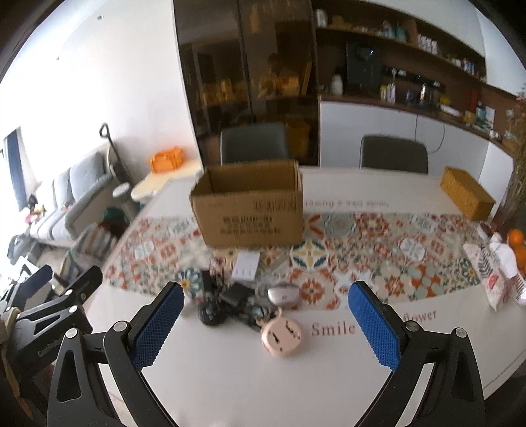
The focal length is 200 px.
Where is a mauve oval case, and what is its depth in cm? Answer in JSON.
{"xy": [282, 294], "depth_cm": 34.7}
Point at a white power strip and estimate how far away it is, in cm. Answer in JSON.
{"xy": [246, 267], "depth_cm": 41.8}
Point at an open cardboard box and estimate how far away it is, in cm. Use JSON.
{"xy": [249, 206], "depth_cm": 39.5}
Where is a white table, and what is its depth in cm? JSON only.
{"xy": [229, 377], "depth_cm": 26.1}
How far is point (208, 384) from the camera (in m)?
0.25
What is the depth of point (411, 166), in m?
0.71
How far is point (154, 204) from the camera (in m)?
0.70
